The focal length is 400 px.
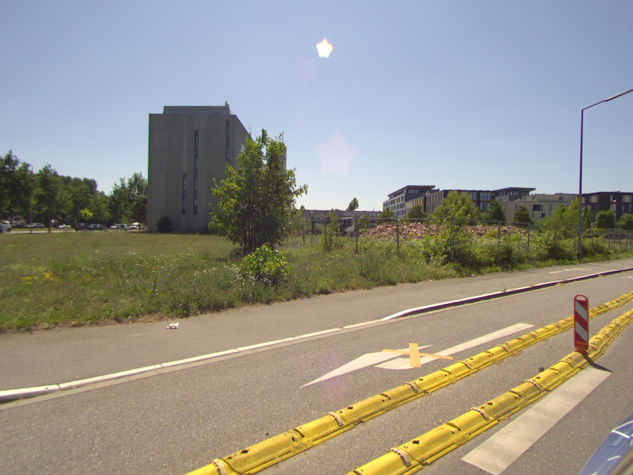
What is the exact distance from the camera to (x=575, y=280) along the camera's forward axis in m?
14.2

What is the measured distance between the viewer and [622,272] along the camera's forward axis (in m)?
18.1

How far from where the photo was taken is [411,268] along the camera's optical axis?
12506mm

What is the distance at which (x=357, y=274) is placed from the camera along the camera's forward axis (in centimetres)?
1061

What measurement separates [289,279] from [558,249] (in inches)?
709

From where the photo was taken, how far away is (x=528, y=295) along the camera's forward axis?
33.7ft

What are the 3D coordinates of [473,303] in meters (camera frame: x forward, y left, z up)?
(8.85, -3.42, -1.39)

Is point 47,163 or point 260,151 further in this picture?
point 47,163

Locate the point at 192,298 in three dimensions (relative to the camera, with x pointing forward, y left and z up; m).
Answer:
(7.34, 2.30, -1.08)

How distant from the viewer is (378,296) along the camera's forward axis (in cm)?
901

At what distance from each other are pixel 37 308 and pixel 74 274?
3545 millimetres

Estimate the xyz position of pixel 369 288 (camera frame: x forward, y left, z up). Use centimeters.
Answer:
(1030, -137, -125)

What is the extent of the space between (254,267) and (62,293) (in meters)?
3.85

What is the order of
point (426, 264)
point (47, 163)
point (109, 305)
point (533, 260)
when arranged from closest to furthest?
point (109, 305) < point (426, 264) < point (533, 260) < point (47, 163)

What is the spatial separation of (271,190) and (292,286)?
27.8 feet

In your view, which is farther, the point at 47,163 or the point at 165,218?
the point at 165,218

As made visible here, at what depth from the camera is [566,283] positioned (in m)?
13.2

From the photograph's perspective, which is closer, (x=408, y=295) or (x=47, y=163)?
(x=408, y=295)

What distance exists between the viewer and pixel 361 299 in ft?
28.3

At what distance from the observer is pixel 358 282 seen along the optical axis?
33.7ft

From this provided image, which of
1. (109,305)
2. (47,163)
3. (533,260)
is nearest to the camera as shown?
(109,305)

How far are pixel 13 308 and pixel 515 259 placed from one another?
17.7 m

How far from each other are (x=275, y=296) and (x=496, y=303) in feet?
16.1
